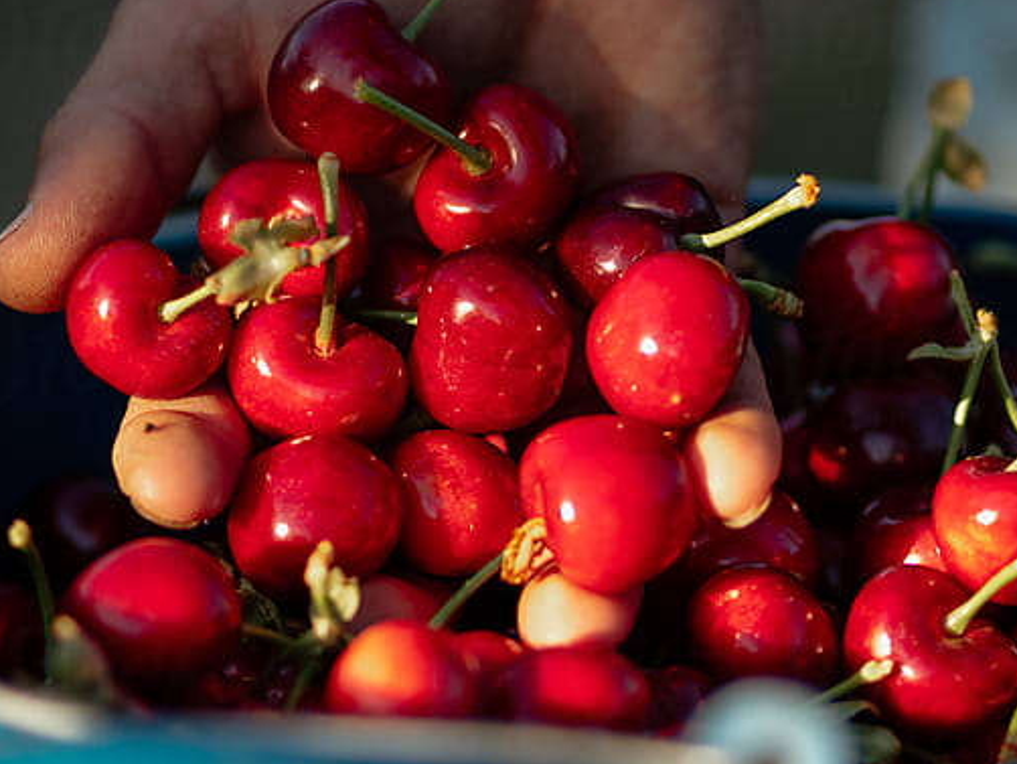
Q1. Determine the physical width of the red cherry @ (x=333, y=80).
A: 2.3 centimeters
B: 3.8 centimeters
A1. A

